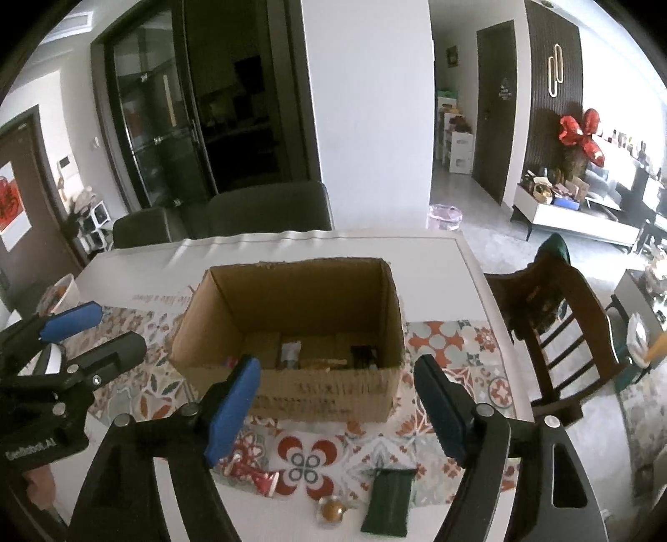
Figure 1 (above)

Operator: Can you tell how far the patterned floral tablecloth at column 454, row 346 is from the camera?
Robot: 36.6 centimetres or so.
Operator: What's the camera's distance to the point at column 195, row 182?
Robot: Close to 143.6 centimetres.
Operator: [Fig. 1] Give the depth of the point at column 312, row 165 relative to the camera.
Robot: Somewhere near 123.7 centimetres.
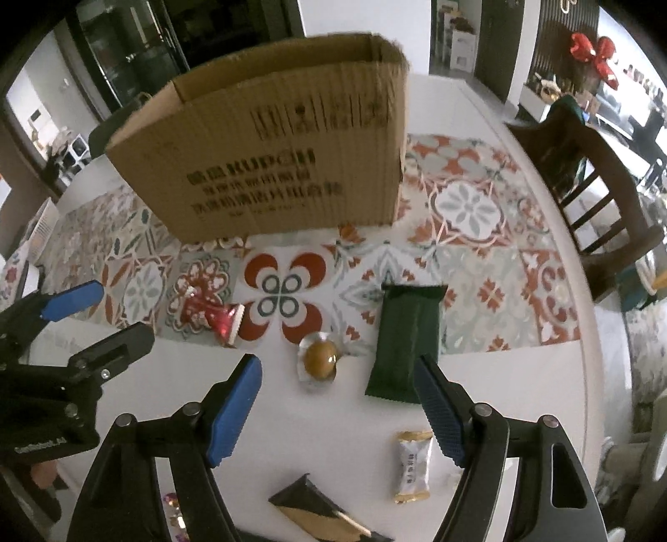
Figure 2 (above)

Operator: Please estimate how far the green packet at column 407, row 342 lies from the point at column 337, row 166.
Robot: About 13.3 centimetres apart.
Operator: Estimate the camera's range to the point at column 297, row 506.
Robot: I'd estimate 13.1 centimetres.
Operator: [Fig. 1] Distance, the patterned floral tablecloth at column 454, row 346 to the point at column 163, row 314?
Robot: That's roughly 57.7 centimetres.
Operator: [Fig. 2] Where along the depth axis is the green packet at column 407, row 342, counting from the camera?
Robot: I'd say 17.5 centimetres.
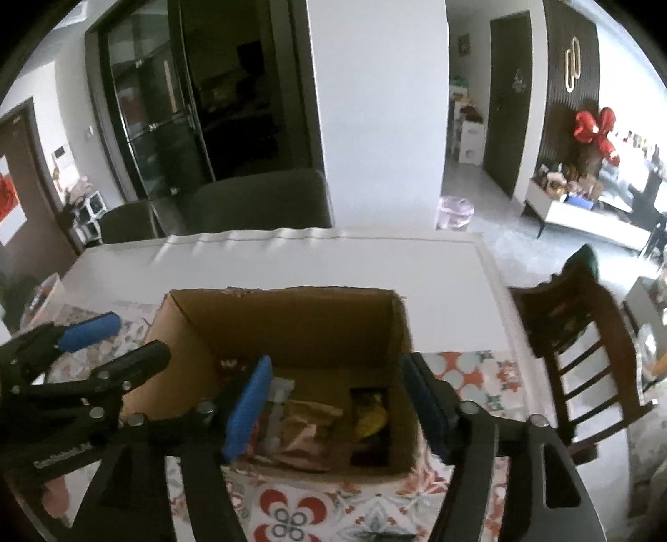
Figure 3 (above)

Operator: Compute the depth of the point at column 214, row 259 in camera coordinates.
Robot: I'd estimate 51.4 centimetres.
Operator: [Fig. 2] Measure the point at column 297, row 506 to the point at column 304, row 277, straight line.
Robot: I get 18.5 centimetres.
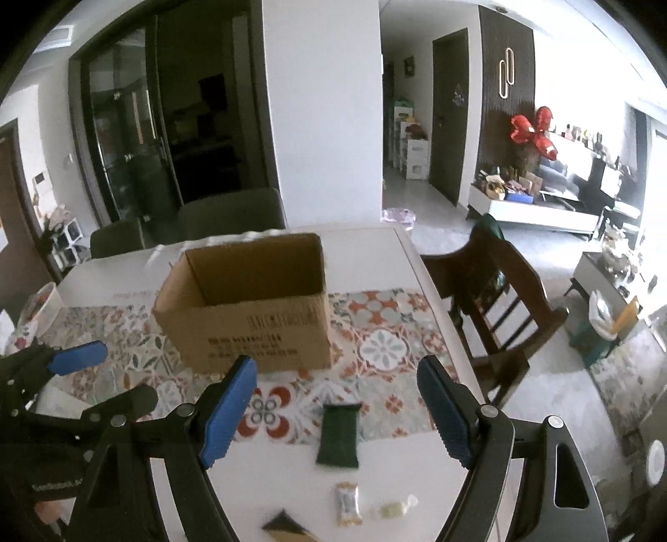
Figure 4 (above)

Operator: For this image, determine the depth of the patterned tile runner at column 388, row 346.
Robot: That's 40.0 centimetres.
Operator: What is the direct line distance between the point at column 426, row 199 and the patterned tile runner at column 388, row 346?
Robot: 280.2 centimetres or so.
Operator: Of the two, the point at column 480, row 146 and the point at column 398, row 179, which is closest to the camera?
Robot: Looks like the point at column 480, row 146.
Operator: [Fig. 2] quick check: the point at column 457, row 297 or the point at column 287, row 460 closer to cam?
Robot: That would be the point at column 287, row 460.
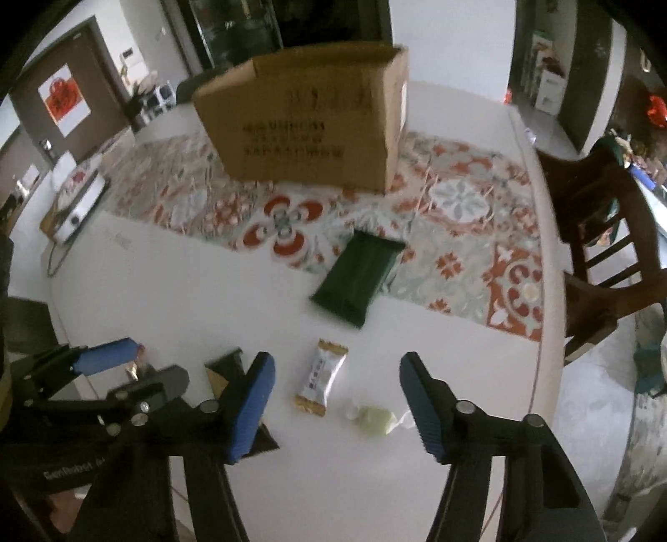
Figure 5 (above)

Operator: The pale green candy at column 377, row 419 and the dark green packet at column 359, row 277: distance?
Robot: My estimate is 11.6 centimetres.
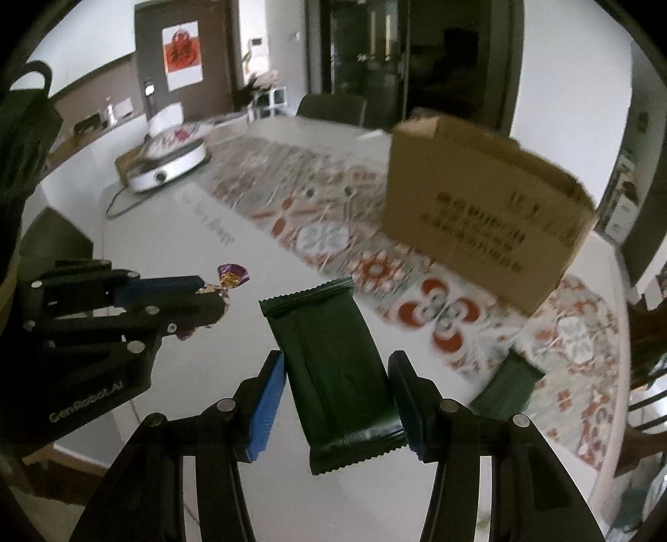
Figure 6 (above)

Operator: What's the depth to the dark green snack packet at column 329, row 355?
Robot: It's about 11.0 centimetres away.
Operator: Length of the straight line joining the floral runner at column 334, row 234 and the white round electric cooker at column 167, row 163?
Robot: I'd say 49.5 centimetres.
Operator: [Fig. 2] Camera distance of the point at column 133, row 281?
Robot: Depth: 24.6 centimetres.
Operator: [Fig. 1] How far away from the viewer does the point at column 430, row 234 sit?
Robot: Around 59.7 centimetres.
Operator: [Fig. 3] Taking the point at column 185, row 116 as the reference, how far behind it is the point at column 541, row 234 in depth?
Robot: My estimate is 63.0 centimetres.
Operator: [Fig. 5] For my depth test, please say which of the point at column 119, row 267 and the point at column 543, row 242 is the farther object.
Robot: It would be the point at column 119, row 267.
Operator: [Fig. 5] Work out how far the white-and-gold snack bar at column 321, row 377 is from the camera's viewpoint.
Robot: It's roughly 18.6 centimetres from the lens.
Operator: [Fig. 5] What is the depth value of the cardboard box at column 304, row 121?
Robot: Maybe 21.3 centimetres.
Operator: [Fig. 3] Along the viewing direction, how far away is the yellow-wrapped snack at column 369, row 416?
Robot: Somewhere near 24.3 centimetres.
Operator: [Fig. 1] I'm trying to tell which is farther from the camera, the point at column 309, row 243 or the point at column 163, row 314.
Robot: Looks like the point at column 309, row 243.
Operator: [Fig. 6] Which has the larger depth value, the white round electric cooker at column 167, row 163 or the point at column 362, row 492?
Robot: Farther: the white round electric cooker at column 167, row 163
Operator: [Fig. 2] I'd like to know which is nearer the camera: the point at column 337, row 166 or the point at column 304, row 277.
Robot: The nearer one is the point at column 337, row 166.
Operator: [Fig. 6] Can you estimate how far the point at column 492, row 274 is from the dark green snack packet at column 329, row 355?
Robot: Looks like 23.2 centimetres.
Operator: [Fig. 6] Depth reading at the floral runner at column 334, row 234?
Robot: It's about 34.8 centimetres away.
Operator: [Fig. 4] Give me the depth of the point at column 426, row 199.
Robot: Roughly 277.9 centimetres from the viewpoint.
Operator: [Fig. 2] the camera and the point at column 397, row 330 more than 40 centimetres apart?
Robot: No
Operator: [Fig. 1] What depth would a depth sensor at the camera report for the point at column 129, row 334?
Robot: About 9.9 centimetres.
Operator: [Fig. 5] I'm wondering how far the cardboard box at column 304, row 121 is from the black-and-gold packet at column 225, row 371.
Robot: About 24.3 centimetres apart.
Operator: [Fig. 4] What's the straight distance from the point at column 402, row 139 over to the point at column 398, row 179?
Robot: ~62.4 centimetres
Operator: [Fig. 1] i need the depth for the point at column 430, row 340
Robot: Around 38.0 centimetres.
